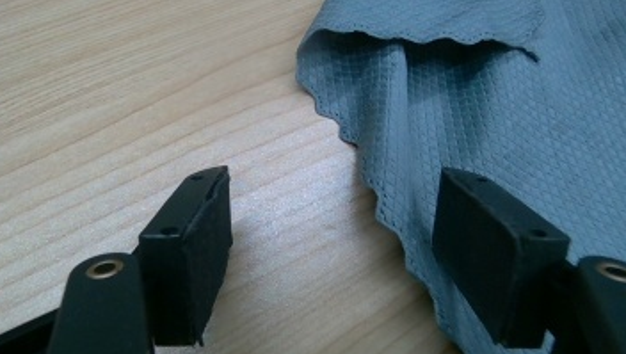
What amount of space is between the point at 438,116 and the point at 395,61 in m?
0.02

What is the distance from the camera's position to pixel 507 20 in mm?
135

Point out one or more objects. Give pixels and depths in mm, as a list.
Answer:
- cloth (488, 75): 121 mm

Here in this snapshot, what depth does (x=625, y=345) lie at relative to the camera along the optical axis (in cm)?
5.0

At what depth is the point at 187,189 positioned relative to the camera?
8.1 centimetres

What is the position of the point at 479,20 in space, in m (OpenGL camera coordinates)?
(0.055, 0.052, -0.129)

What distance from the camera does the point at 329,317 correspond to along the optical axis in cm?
9.9

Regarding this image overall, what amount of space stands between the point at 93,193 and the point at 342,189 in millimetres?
75

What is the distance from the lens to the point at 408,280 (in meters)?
0.10

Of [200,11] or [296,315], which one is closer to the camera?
[296,315]

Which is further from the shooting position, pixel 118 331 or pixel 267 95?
pixel 267 95

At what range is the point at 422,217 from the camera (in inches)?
3.90

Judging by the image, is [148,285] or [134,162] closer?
[148,285]

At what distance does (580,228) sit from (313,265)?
0.07 meters

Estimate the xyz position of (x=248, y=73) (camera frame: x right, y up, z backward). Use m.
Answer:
(-0.024, 0.038, -0.140)

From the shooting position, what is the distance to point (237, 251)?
0.11 meters

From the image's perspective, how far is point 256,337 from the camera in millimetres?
95
